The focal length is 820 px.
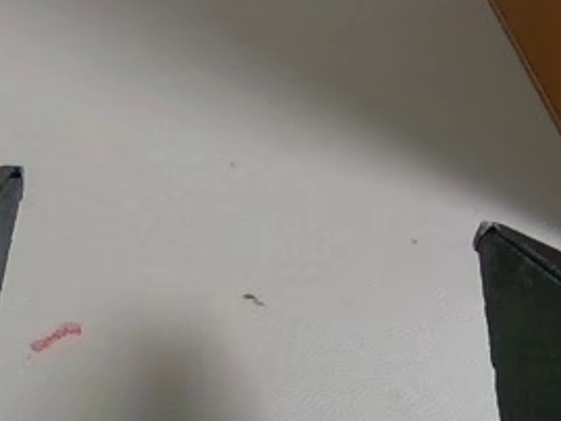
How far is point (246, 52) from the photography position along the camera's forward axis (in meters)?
0.198

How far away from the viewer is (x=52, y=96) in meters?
0.169

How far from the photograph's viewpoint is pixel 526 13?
0.780ft

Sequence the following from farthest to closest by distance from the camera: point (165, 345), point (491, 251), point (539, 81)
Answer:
1. point (539, 81)
2. point (165, 345)
3. point (491, 251)

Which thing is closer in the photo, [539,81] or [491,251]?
[491,251]

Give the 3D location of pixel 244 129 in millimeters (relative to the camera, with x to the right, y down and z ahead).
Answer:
(-8, -18, 179)

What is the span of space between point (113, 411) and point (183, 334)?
1.8 centimetres

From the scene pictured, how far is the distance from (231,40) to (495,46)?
0.084 m

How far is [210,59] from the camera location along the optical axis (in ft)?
0.632

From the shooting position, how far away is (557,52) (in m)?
0.222

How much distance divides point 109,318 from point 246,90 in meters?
0.071

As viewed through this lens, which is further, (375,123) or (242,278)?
(375,123)

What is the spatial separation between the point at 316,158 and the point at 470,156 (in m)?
0.041

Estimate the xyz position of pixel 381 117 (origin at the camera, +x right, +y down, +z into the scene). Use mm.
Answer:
(24, -23, 198)

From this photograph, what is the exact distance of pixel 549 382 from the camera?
90 mm

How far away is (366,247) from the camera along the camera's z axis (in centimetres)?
16.6

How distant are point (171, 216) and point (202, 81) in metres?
0.043

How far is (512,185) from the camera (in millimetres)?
197

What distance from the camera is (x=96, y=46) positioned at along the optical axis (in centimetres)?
18.6

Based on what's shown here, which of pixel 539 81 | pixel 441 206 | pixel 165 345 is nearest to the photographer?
pixel 165 345

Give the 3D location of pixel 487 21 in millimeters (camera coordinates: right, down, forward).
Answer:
(61, -57, 248)

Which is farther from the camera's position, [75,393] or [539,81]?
[539,81]

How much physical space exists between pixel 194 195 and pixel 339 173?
0.035 m
